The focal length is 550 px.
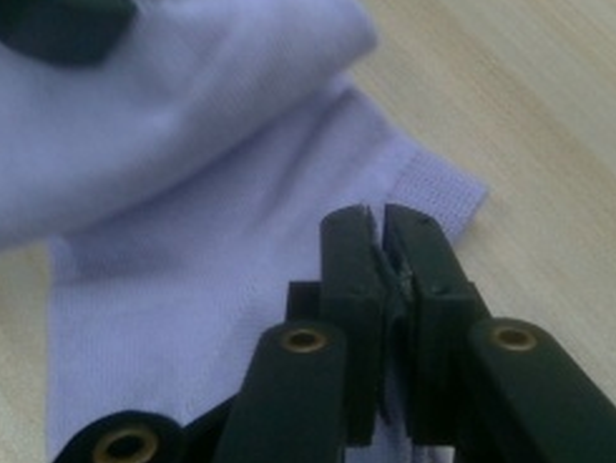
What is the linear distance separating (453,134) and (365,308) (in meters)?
0.075

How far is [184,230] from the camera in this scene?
114mm

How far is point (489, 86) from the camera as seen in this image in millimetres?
135

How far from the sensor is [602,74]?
0.440ft

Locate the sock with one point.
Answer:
(172, 164)

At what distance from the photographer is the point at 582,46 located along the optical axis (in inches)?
5.40

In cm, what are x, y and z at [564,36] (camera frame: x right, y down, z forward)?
(6.7, -5.1, 13.9)

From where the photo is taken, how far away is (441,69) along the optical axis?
13.8 centimetres

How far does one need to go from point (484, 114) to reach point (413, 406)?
0.085 m

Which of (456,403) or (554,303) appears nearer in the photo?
(456,403)

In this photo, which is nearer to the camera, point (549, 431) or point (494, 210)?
point (549, 431)

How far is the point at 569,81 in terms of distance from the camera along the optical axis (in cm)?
13.4

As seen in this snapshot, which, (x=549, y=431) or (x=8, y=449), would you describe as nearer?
(x=549, y=431)

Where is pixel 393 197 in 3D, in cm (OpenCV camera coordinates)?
(1.8, -0.7, 11.2)

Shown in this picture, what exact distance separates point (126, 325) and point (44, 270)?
0.033 metres

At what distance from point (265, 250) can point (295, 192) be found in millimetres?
15

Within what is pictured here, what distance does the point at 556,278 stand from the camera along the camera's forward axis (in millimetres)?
117

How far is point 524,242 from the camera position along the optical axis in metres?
0.120

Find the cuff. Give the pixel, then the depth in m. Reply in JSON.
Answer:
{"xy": [436, 189], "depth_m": 0.111}
